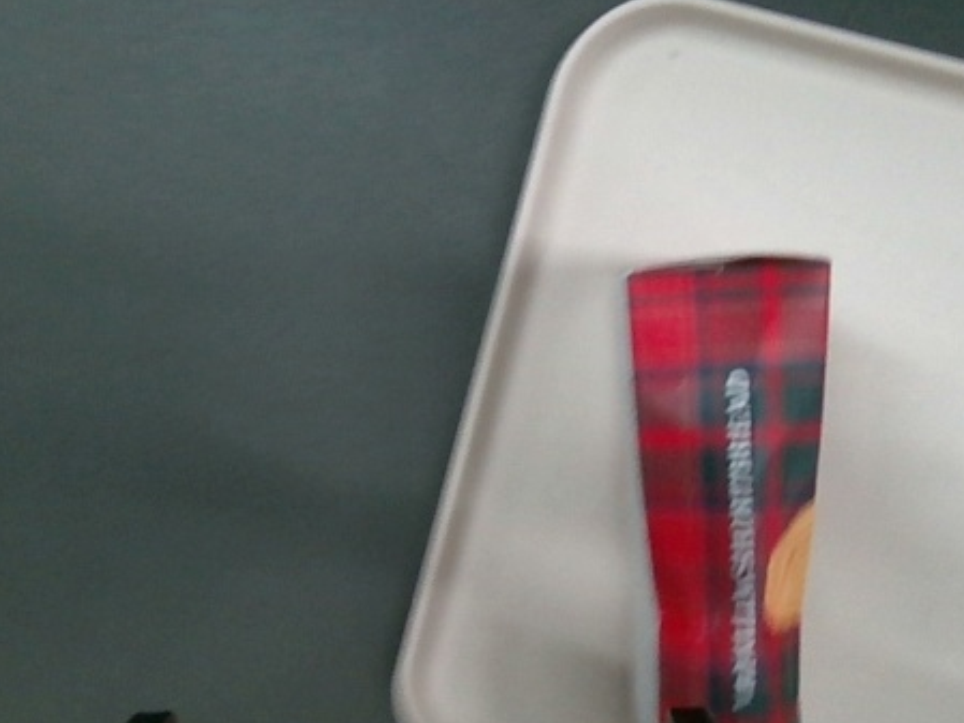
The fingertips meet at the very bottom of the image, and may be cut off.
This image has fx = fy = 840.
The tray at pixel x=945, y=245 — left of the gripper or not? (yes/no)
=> No.
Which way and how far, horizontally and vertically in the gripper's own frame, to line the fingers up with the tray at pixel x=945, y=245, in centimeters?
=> 15.6 right and 9.8 up
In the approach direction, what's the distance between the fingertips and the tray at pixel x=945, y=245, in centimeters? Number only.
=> 10.7
